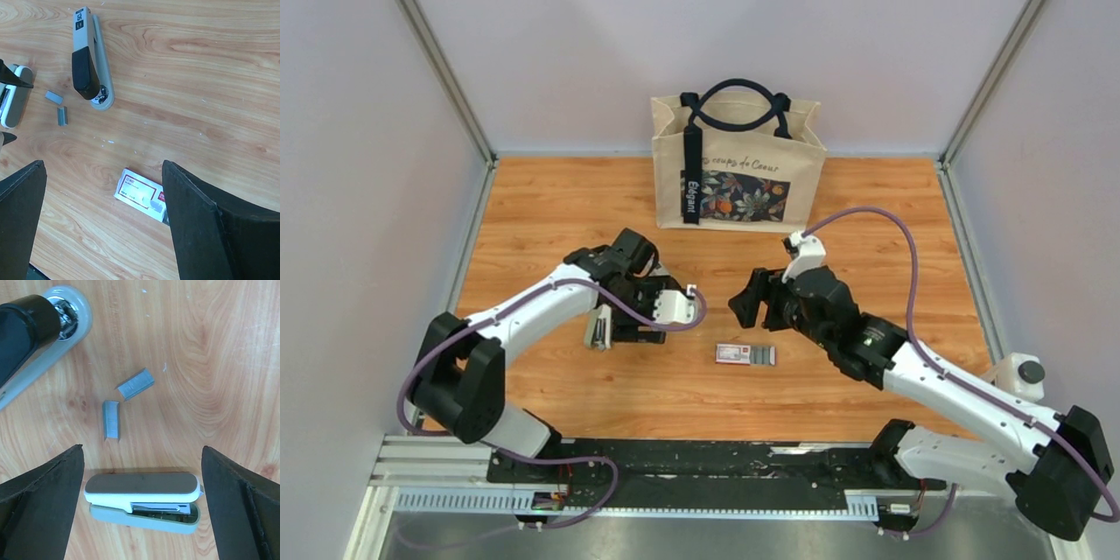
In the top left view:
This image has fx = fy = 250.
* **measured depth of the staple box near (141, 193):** 30.1 centimeters
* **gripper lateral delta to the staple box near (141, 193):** 5.1 centimeters right
